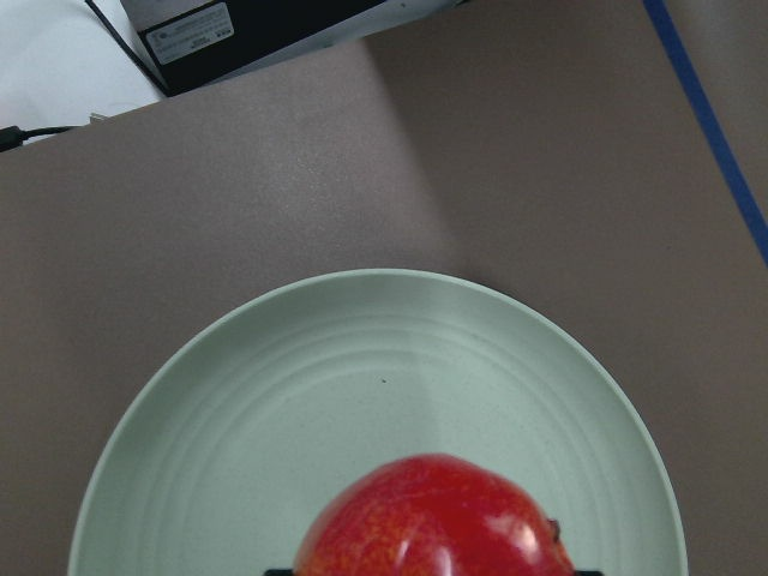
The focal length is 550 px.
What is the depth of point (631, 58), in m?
0.295
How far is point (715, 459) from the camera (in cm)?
25.4
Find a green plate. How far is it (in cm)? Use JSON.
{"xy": [345, 372], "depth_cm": 24.5}
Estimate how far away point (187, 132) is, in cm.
27.1
